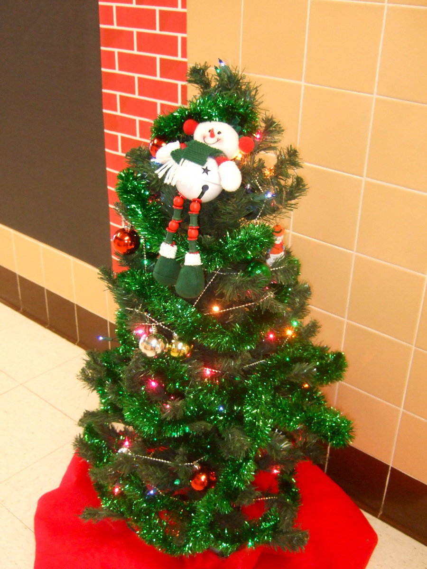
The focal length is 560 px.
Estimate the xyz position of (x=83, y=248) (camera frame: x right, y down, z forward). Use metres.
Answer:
(-0.54, -0.15, 2.33)

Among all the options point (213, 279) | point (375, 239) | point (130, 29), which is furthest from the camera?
point (130, 29)

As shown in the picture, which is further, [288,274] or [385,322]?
[385,322]

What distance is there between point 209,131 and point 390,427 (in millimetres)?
1036

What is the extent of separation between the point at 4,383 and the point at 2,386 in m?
0.02

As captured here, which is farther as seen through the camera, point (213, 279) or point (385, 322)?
point (385, 322)

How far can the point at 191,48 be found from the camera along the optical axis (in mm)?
1691

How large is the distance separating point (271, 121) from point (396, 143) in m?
0.35

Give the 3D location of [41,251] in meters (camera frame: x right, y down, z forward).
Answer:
(-0.77, -0.15, 2.52)

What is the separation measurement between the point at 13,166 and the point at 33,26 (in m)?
0.61

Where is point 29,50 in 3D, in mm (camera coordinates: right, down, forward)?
(-706, -895, 2150)

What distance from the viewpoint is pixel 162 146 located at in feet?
3.91

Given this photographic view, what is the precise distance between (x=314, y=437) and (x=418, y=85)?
2.90ft

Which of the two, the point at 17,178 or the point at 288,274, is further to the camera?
the point at 17,178

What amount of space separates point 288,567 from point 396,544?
403 millimetres

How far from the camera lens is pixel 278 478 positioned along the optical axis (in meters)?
1.54

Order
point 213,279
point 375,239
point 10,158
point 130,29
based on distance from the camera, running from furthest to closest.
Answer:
1. point 10,158
2. point 130,29
3. point 375,239
4. point 213,279

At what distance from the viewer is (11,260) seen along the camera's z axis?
2.71 m

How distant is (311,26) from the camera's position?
1.42 m

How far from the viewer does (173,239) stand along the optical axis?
3.91 ft

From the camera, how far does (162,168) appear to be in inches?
46.1

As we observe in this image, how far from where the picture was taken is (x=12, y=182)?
8.21ft

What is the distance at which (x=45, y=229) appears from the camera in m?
2.46
